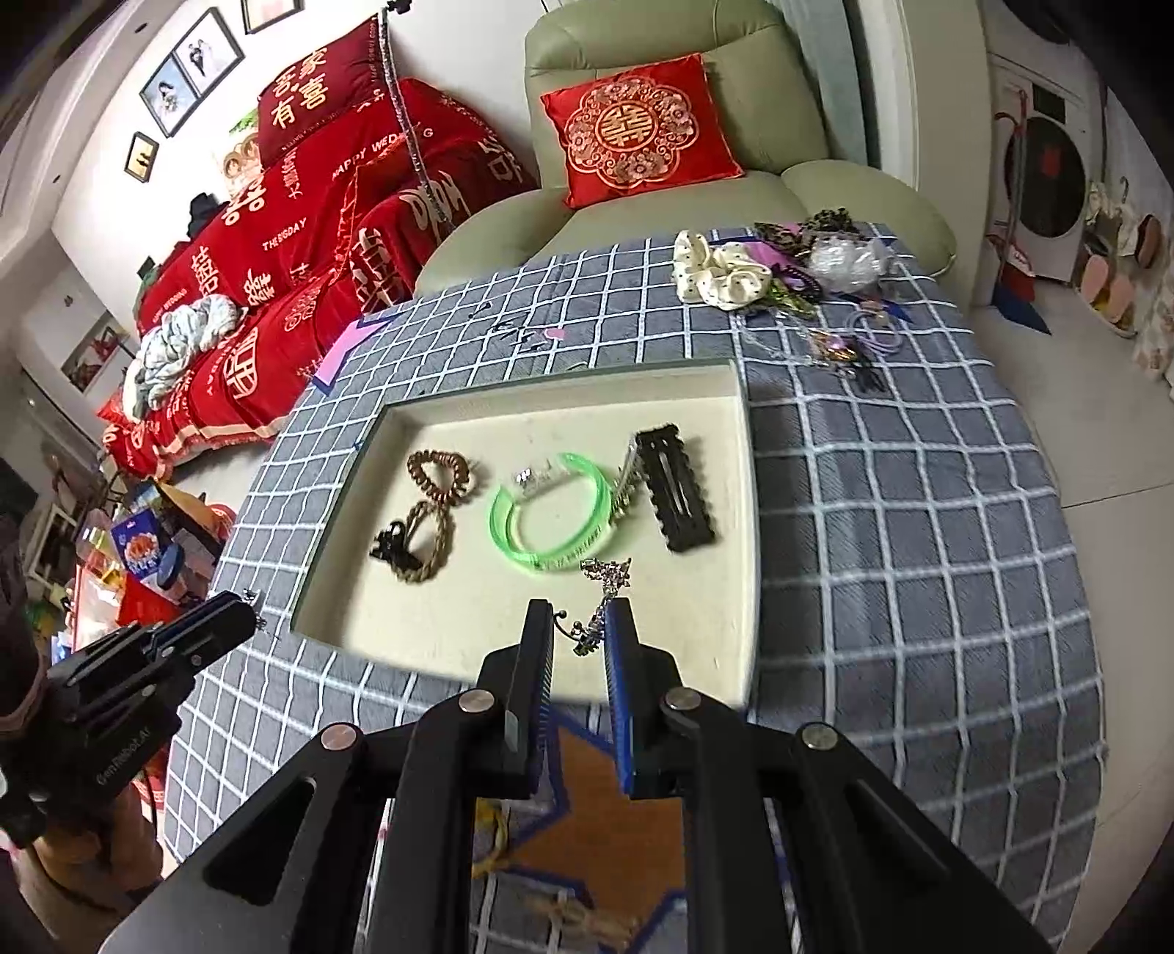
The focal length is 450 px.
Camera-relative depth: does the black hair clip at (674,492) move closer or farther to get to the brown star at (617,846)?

closer

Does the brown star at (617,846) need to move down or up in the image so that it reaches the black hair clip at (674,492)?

up

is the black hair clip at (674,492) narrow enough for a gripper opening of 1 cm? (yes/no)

no

